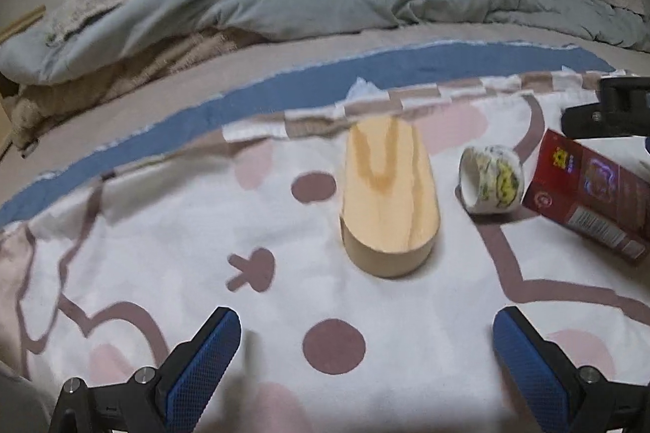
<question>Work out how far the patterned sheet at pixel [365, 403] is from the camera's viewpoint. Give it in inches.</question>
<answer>4.0 inches.</answer>
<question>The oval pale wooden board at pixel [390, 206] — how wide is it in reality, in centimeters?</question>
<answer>4.2 centimeters.</answer>
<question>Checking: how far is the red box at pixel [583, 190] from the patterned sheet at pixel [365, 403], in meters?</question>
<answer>0.147 meters.</answer>
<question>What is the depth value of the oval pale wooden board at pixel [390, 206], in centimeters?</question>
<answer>13.1 centimeters.</answer>
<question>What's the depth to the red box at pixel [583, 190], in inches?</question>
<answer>5.1 inches.</answer>
